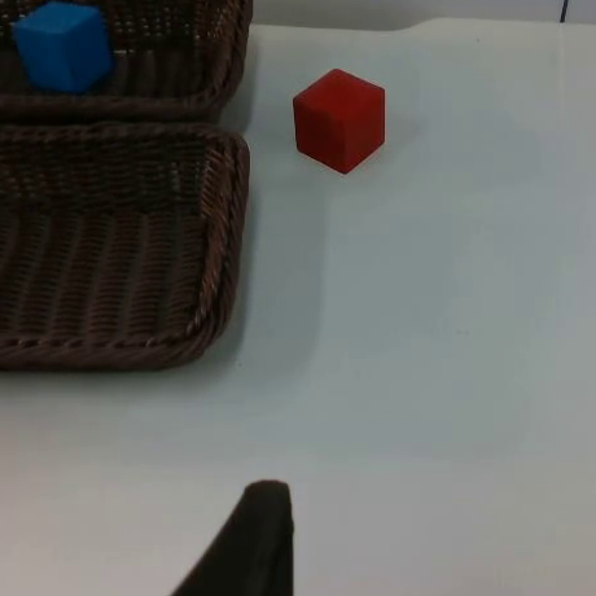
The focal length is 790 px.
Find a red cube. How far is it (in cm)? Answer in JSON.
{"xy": [341, 112], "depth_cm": 56.3}
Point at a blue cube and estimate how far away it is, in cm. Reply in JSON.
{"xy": [61, 38], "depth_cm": 59.9}
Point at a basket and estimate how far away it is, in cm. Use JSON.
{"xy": [75, 248], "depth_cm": 53.4}
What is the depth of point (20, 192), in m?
0.553
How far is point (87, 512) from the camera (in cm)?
42.2
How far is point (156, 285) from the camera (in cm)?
50.8
